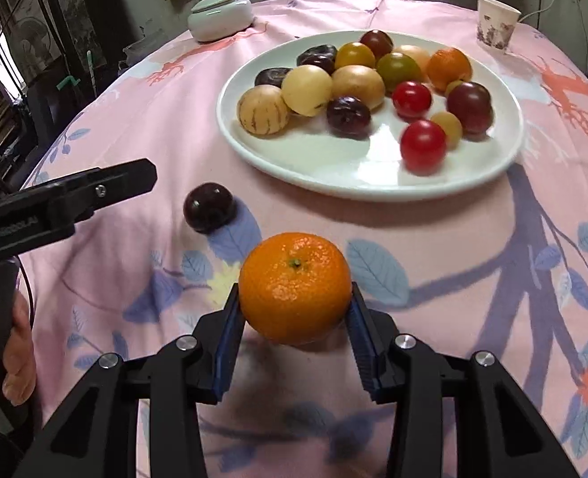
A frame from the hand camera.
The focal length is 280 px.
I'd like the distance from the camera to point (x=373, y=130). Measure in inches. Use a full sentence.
The estimated depth of point (x=373, y=130) from the camera is 7.5 in.

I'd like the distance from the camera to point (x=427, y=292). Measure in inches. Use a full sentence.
The estimated depth of point (x=427, y=292) from the camera is 5.1 in.

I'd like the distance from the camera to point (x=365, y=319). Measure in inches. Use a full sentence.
The estimated depth of point (x=365, y=319) from the camera is 3.6 in.

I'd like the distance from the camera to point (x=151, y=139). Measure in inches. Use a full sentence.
The estimated depth of point (x=151, y=139) from the camera is 9.9 in.

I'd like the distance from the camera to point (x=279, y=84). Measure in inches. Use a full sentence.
The estimated depth of point (x=279, y=84) from the camera is 8.3 in.

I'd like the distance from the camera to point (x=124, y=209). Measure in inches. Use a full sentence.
The estimated depth of point (x=124, y=209) from the camera is 7.9 in.

